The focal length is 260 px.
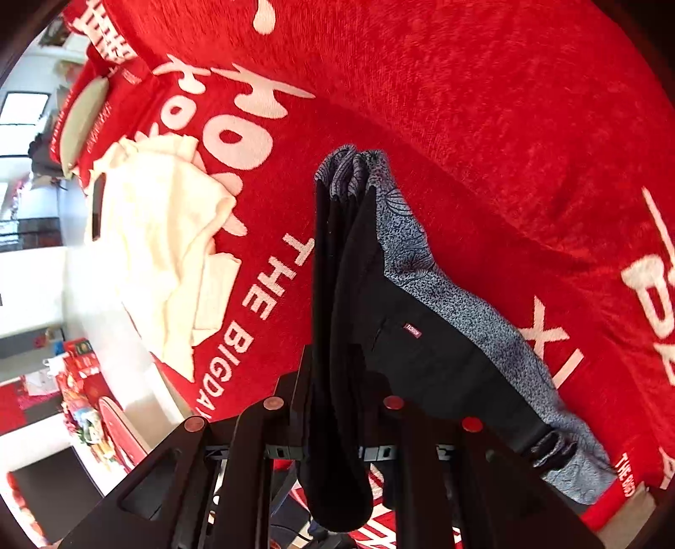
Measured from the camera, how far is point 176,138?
12.28 inches

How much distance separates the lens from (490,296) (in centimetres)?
21.7

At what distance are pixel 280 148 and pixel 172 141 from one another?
0.699 feet

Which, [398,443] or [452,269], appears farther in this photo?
[452,269]

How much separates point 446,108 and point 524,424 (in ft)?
0.896

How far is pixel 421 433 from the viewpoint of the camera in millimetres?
66

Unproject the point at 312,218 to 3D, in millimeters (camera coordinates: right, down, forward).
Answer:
(-18, -67, 256)

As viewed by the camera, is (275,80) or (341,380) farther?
(275,80)

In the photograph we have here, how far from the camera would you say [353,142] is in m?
0.241

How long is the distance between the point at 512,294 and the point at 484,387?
94 millimetres

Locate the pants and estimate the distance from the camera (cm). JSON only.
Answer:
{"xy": [421, 351], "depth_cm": 22.0}

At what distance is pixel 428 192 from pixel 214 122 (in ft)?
1.011

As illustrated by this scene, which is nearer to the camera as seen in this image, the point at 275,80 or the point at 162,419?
the point at 275,80

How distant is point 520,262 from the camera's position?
20.3 cm

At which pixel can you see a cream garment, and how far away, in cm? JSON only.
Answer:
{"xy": [168, 237], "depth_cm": 30.7}

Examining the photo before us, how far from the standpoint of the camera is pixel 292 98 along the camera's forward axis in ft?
0.839

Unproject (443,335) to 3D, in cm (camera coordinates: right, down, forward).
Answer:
(10.0, 4.3, 21.2)

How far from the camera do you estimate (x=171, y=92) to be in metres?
0.332

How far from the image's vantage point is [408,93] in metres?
0.126
